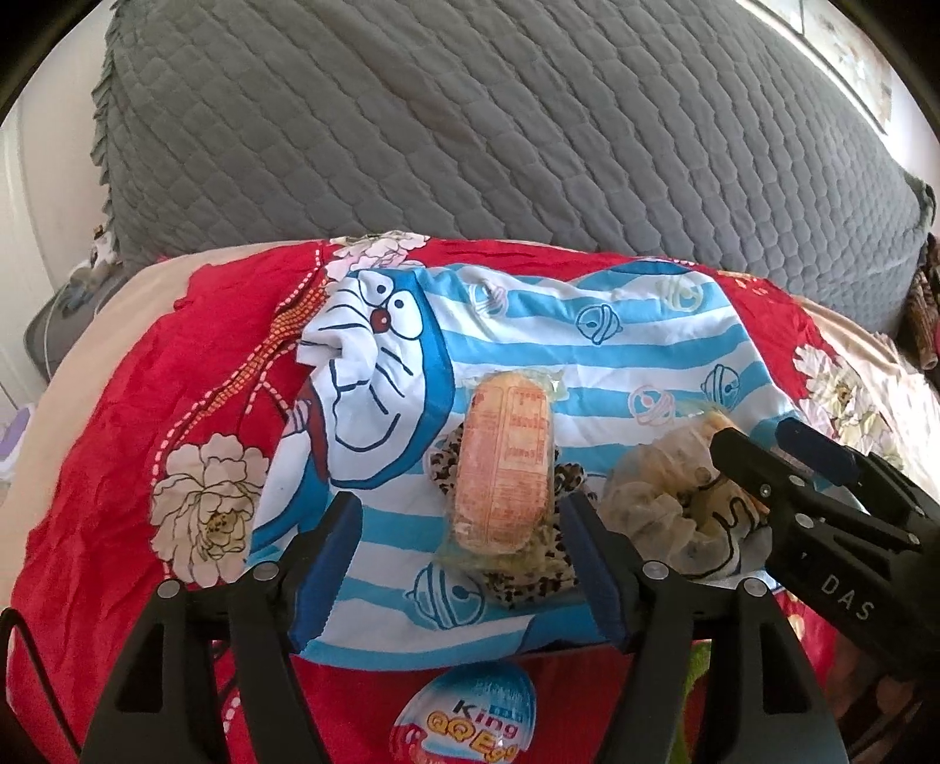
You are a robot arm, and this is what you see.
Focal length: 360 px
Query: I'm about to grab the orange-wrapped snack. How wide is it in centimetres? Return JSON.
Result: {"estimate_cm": 3.9}
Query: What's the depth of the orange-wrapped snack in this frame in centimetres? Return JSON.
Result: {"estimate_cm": 14.4}
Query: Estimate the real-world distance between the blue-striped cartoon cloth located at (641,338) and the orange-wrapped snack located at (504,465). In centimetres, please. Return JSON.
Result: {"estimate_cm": 17.1}
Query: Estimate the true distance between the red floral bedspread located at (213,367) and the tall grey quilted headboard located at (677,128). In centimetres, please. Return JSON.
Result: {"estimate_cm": 60.3}
